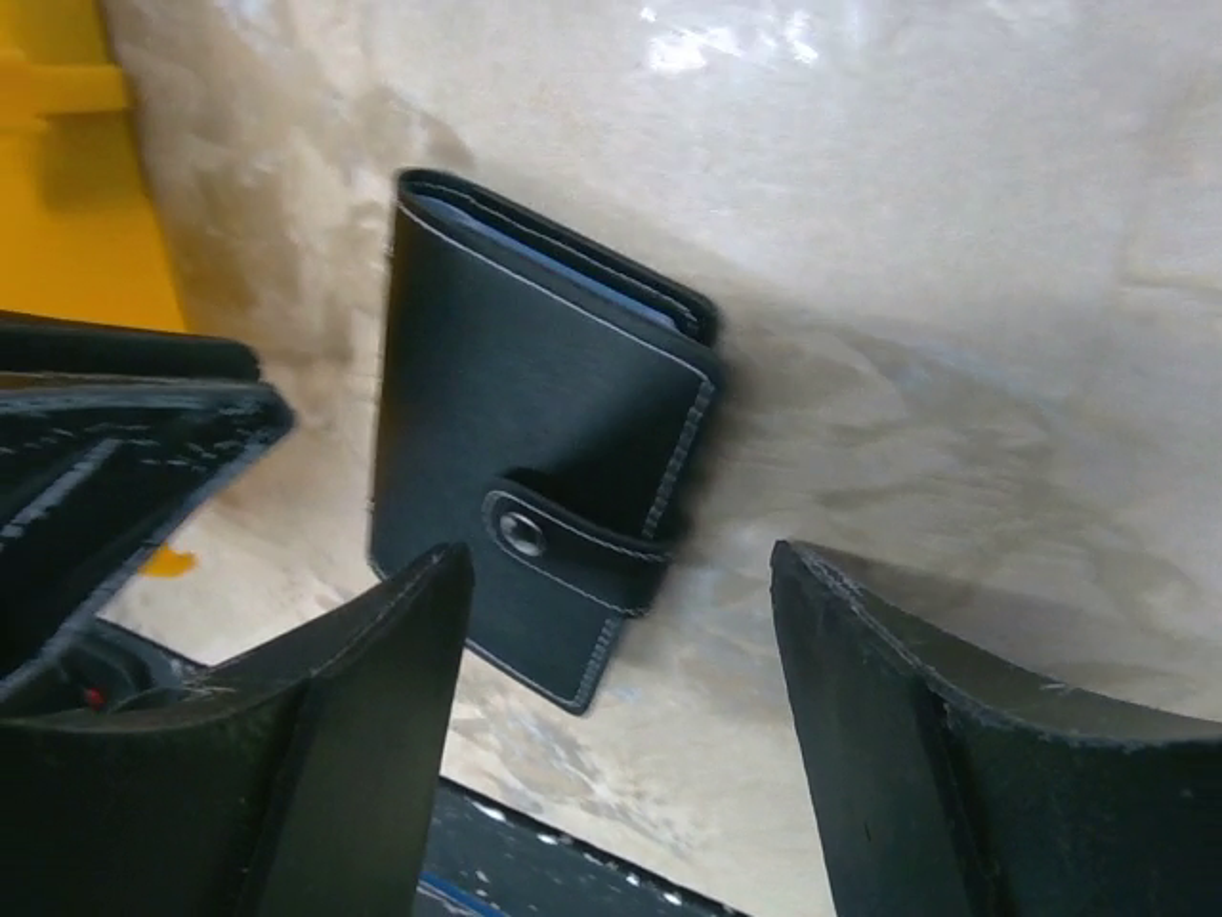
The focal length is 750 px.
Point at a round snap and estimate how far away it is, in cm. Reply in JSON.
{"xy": [524, 535], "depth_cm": 15.7}
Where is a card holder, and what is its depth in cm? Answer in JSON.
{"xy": [554, 383], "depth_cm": 14.0}
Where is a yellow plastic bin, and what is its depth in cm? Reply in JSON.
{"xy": [83, 247], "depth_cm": 20.0}
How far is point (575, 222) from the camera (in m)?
0.144
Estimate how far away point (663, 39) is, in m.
0.120
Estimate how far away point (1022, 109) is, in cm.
9.9
